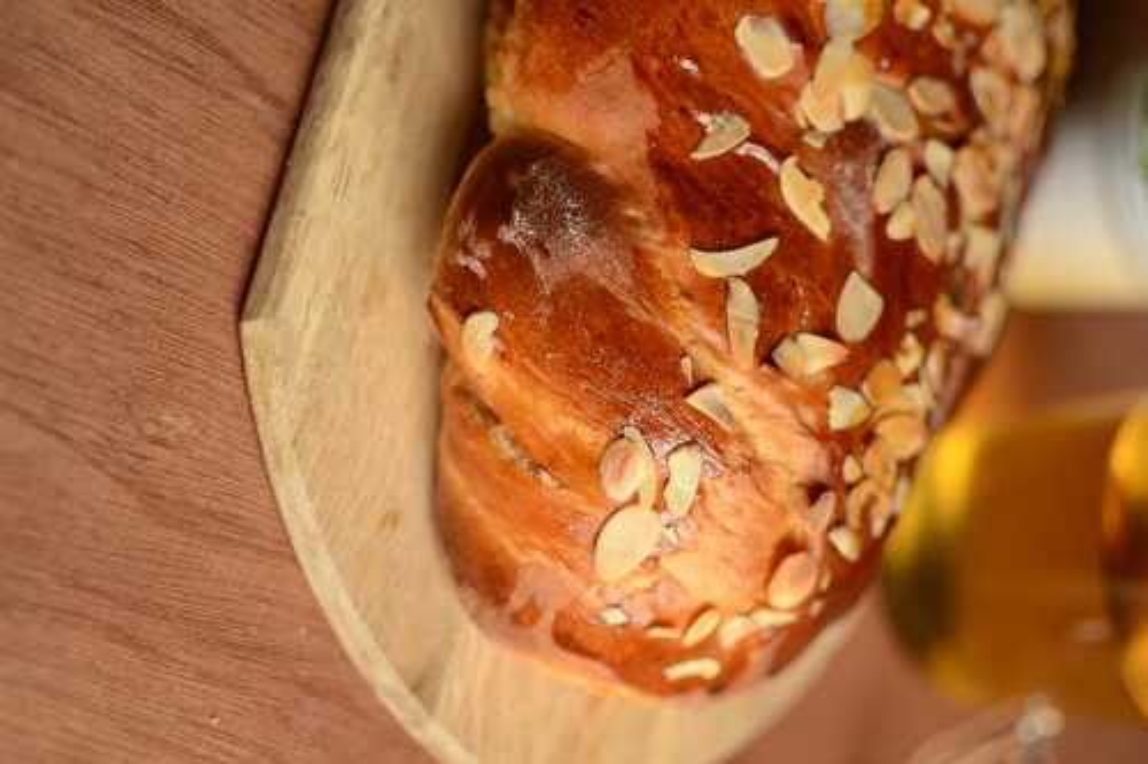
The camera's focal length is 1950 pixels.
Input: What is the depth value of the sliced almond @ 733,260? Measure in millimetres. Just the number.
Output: 427
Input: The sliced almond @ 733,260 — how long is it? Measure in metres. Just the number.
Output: 0.018
